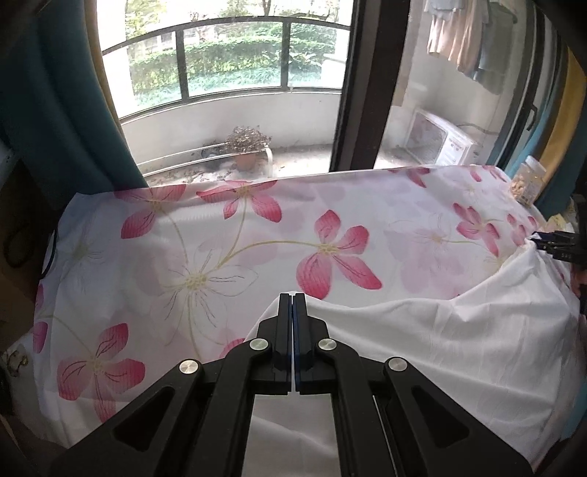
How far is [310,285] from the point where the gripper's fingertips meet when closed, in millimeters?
66

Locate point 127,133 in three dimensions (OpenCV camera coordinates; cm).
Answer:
(-115.9, -77.0, 116.6)

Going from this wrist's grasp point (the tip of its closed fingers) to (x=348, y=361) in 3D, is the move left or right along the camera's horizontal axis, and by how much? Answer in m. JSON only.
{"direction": "right", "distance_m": 0.020}

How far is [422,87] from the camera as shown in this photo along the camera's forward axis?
4.878 feet

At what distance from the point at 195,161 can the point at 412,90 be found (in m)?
1.984

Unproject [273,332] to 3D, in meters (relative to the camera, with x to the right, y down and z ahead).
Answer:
(-0.007, 0.036, 0.085)

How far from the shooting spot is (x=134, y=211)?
214 mm

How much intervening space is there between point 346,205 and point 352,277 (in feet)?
0.324

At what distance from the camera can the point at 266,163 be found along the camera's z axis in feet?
4.736

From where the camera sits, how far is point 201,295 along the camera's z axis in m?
0.179

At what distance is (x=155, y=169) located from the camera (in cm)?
142.9

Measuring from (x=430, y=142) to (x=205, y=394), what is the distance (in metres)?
2.281

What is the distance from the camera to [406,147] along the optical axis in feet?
6.454

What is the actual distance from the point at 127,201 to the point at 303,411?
0.272 metres

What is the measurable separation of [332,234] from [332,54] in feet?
6.144

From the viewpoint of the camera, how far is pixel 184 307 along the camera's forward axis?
170mm

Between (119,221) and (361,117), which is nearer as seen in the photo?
(119,221)

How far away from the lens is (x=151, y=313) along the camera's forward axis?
0.529 ft

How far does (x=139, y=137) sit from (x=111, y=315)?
5.360ft

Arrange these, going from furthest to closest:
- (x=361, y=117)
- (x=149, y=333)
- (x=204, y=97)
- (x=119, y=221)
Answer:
(x=204, y=97) > (x=361, y=117) > (x=119, y=221) > (x=149, y=333)

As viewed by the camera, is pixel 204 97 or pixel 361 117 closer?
pixel 361 117

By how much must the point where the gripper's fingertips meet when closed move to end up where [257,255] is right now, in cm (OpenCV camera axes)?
(-3.0, -2.1, 7.9)

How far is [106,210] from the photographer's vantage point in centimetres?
19.7

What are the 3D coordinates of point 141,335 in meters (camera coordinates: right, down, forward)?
(-0.124, 0.078, 0.147)

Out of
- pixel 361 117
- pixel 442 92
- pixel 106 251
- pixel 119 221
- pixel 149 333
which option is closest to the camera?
pixel 149 333

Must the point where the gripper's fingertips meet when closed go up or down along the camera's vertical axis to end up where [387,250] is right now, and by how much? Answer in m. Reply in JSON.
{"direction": "up", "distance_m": 0.025}
